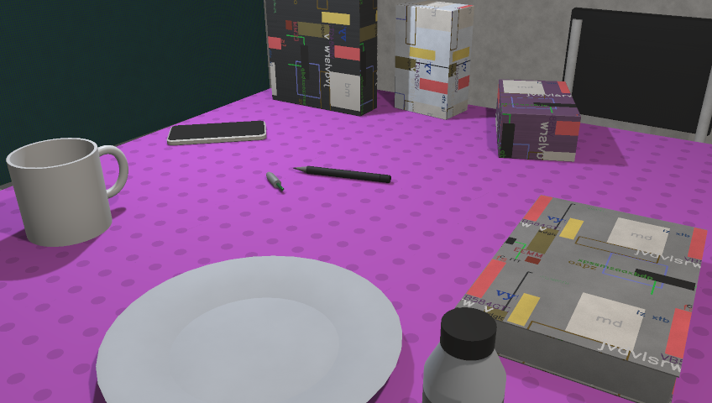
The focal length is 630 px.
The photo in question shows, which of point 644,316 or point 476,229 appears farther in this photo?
point 476,229

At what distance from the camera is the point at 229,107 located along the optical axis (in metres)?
1.062

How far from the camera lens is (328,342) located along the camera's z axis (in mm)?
497

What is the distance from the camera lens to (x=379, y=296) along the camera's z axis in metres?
0.531

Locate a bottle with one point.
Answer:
(465, 361)

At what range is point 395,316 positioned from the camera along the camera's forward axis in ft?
1.655

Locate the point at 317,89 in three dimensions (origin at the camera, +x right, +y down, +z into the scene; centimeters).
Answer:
(-6.2, -18.3, 103.4)

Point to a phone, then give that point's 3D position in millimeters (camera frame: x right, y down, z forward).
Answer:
[217,133], at (-202, -100, 923)

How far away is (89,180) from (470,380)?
0.463m

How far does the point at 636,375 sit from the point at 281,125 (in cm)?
66.4

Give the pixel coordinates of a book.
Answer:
[594, 296]

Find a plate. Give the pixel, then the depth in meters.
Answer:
(253,337), 0.504 meters

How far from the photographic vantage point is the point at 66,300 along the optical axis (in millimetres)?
559

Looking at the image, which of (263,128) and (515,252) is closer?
(515,252)

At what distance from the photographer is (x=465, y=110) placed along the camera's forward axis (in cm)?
102.8

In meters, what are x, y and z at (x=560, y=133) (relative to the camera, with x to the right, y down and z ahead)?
(0.264, -0.087, 0.819)

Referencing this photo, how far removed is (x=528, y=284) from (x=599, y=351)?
8.9 cm

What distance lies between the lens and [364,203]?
72.7 centimetres

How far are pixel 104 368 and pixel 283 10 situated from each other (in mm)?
704

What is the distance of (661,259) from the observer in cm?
55.0

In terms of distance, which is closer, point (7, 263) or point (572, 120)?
point (7, 263)
